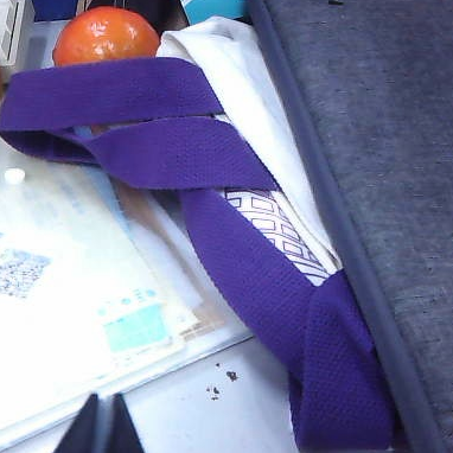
What side-to-side motion aligns the claw with the purple strap near <310, 325>? A rough figure will do.

7 centimeters right

20 centimeters forward along the gripper axis — would that still leave it short of the purple strap near <310, 325>? Answer yes or no.

no

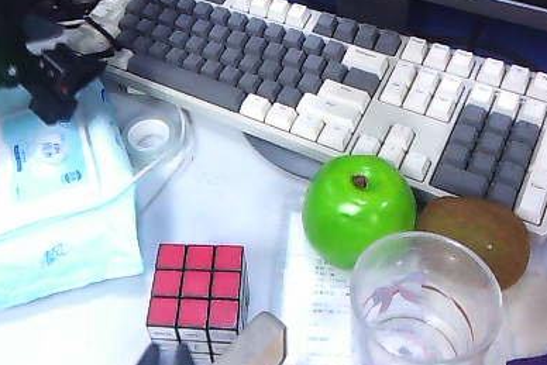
What side-to-side motion aligns the claw with the wipes packet? A rough figure will do.

13 centimeters left

70 centimeters forward along the gripper axis — would that still leave it short of the wipes packet? Answer yes or no.

no

